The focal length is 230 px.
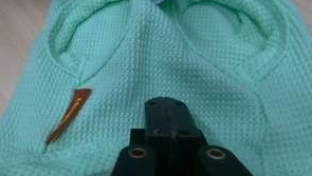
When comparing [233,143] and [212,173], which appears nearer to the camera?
[212,173]

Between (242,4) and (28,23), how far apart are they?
0.143 m

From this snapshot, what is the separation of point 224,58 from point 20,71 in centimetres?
11.9

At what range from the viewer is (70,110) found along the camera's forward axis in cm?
10.6

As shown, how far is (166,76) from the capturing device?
122 millimetres

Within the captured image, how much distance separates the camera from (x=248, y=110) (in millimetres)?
107

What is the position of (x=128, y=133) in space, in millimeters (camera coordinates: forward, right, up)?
(102, -12, -20)

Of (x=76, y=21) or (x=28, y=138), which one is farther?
(x=76, y=21)

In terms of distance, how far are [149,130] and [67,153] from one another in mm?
41

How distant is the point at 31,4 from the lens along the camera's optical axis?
16.6cm

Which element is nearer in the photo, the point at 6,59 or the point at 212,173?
the point at 212,173

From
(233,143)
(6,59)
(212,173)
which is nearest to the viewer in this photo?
(212,173)

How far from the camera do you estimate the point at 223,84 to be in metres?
0.111

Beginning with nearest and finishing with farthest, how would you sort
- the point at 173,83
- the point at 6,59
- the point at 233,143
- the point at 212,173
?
the point at 212,173, the point at 233,143, the point at 173,83, the point at 6,59

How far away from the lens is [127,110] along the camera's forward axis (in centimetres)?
11.0

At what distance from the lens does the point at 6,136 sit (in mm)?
99

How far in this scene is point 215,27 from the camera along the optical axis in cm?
14.5

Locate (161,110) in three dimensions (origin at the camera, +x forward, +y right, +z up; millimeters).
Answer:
(92, 2, -9)

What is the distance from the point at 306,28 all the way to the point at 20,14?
182mm

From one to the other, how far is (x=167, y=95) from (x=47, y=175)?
0.066 meters

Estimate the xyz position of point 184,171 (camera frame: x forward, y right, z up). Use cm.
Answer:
(7.5, 0.9, -2.8)

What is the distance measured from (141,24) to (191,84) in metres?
0.042

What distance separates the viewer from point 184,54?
123 mm
